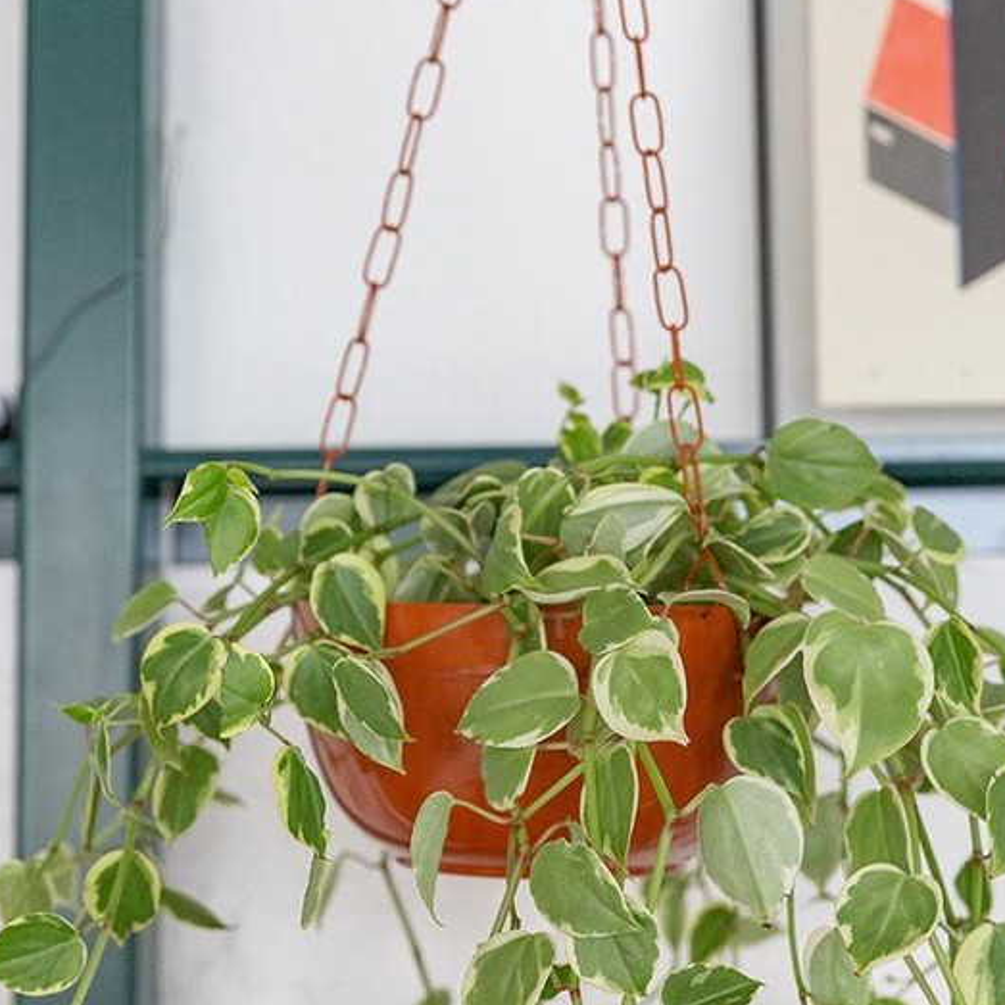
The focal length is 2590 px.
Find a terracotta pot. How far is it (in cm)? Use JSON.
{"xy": [460, 759], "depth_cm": 123.6}
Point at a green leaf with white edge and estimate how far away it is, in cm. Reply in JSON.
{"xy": [867, 685], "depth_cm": 111.7}
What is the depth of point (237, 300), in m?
1.64
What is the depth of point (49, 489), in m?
1.55
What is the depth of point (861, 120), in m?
1.62
